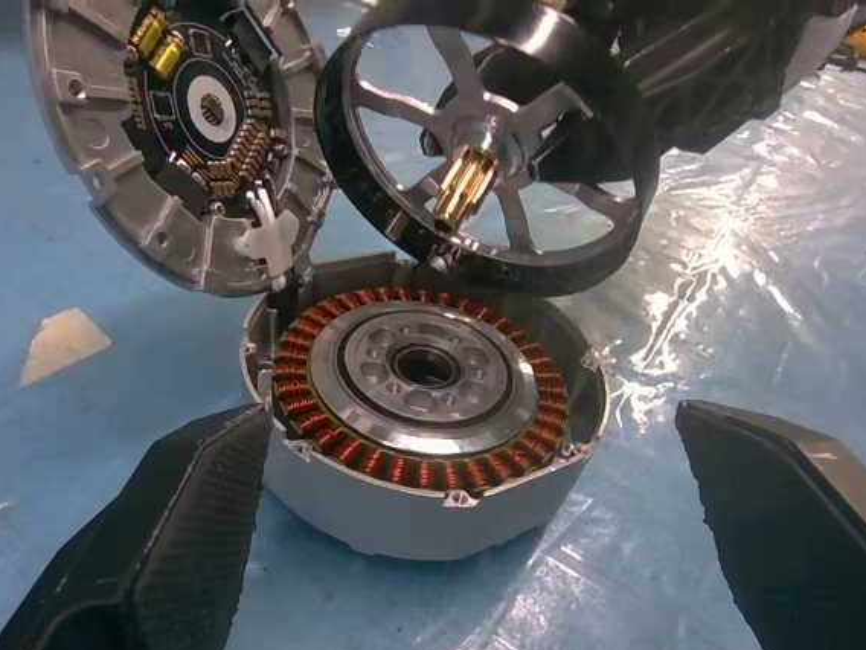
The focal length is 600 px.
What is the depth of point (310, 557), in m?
0.142
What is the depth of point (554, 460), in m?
0.147
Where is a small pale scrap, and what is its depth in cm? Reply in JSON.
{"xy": [60, 345], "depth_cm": 18.3}
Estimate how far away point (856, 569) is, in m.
0.063
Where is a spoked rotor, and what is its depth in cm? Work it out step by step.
Location: (487, 154)
Opposite edges: (320, 137), (658, 154)
Size in pixels = √((658 − 320)² + (154 − 137)²) = 338 px
Real size ≈ 8.6 cm
Distance from the camera = focal length × real size / size in pixels = 600 × 8.6 / 338 = 15.3 cm
